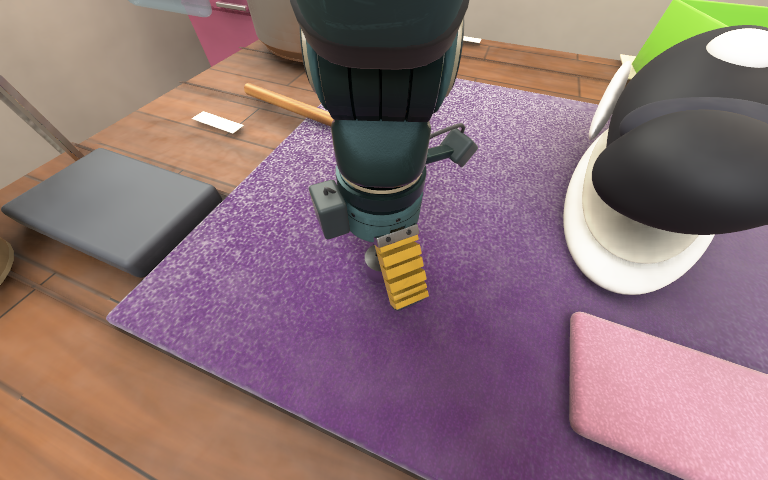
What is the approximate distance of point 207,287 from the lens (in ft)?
0.99

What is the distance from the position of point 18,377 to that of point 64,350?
0.120ft

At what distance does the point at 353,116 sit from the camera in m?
0.15

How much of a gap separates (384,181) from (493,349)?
199mm

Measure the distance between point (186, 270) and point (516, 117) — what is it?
56.7 centimetres

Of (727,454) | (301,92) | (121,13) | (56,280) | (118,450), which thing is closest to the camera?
(727,454)

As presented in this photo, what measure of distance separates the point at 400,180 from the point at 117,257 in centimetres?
33.4

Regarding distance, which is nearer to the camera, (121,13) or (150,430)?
(150,430)

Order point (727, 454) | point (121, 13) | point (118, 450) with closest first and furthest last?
point (727, 454), point (118, 450), point (121, 13)

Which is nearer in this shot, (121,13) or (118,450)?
(118,450)

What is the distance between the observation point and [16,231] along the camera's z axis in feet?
1.20

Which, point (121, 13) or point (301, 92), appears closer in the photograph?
point (301, 92)

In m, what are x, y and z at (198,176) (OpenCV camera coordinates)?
(-0.289, -0.099, 0.433)

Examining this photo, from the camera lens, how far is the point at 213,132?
0.50 m

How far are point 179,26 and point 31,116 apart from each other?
4.845 ft

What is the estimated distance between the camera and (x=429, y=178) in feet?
1.34

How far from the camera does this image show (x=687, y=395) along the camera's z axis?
0.23 metres

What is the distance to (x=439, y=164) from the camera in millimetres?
427

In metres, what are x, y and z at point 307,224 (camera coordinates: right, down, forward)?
(-0.098, -0.020, 0.354)

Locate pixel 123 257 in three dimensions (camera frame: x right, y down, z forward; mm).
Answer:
(-285, 19, 304)

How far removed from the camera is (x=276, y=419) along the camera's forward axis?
24.8 cm

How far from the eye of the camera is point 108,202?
1.152 ft

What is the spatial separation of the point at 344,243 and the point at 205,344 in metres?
0.17
